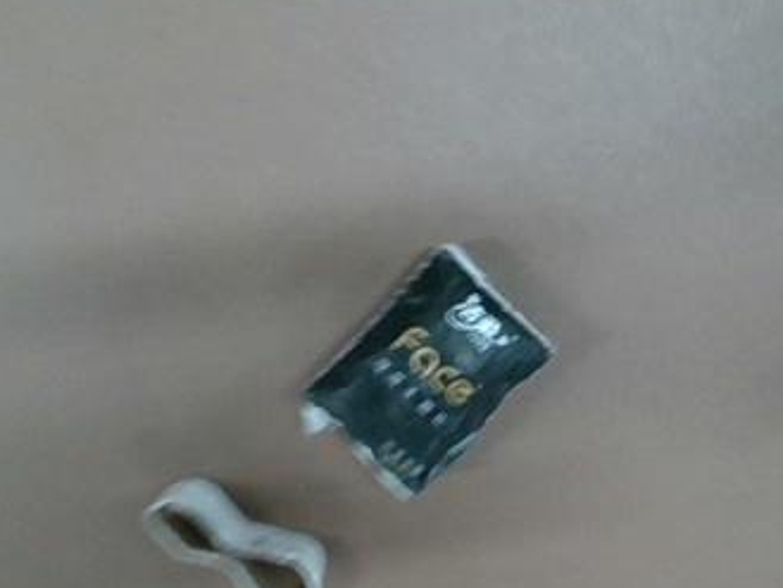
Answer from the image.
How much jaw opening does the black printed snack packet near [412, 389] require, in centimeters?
5cm
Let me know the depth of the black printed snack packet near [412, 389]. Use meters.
0.33m
